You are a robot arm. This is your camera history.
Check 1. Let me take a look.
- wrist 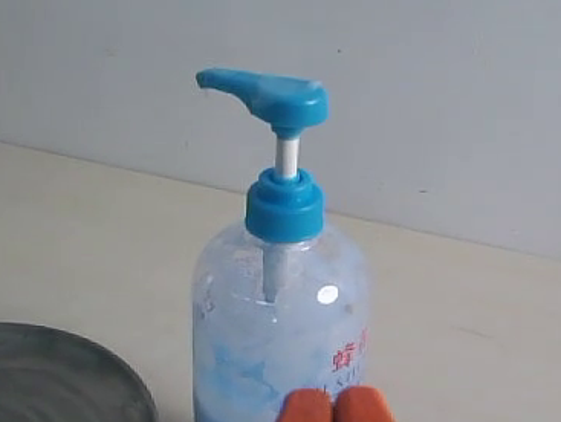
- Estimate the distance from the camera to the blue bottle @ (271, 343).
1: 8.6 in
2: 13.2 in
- 2
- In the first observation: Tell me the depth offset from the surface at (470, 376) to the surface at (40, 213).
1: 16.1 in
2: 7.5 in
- 2
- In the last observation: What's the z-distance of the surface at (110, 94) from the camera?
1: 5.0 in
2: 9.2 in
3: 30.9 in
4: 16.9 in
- 3
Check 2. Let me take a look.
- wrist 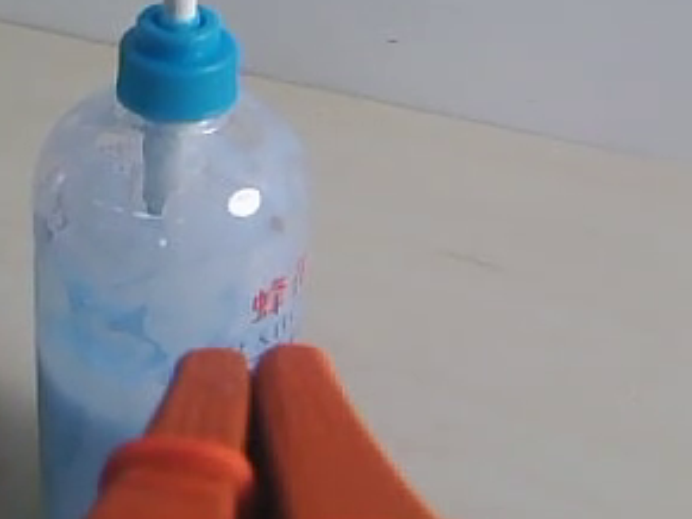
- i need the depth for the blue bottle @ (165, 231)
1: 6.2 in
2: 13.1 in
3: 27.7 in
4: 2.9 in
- 2
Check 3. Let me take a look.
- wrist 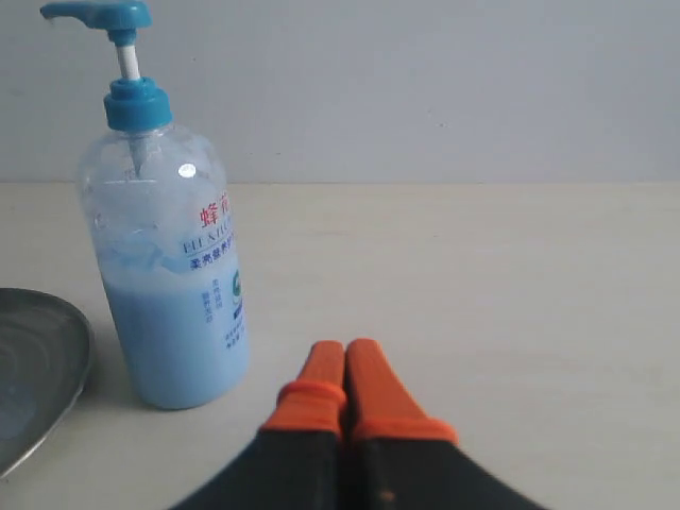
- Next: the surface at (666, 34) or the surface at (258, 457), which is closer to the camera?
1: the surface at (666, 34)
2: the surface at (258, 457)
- 2
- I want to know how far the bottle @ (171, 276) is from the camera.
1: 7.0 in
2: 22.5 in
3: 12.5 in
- 3
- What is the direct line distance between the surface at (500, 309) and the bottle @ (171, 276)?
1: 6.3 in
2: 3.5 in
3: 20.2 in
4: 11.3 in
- 4
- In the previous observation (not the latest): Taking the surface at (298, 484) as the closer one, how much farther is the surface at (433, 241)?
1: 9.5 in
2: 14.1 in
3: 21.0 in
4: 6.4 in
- 3
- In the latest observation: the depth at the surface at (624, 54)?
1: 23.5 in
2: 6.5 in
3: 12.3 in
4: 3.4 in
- 1
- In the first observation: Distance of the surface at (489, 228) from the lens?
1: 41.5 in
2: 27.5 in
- 2
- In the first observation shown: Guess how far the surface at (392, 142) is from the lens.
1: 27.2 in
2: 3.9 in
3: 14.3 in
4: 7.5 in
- 1
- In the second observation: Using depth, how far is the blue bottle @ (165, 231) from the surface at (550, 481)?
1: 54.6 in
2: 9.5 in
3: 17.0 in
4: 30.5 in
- 2
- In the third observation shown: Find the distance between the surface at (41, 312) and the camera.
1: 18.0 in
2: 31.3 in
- 1
